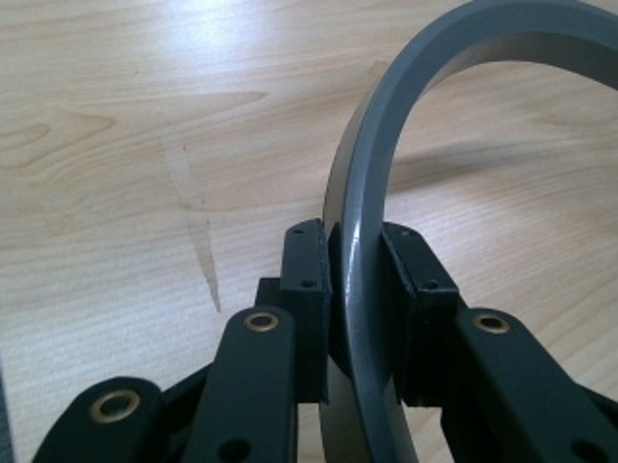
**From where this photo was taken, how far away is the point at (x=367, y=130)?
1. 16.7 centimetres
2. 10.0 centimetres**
2

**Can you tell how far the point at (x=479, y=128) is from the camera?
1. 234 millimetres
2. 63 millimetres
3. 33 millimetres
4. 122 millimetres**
1

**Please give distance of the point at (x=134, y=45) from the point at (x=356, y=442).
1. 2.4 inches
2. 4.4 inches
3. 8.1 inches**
3

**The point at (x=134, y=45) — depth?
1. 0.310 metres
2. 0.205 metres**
2

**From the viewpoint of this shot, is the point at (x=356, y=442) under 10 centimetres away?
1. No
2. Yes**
2

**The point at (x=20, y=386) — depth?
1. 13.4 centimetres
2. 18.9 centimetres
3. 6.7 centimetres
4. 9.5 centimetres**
1

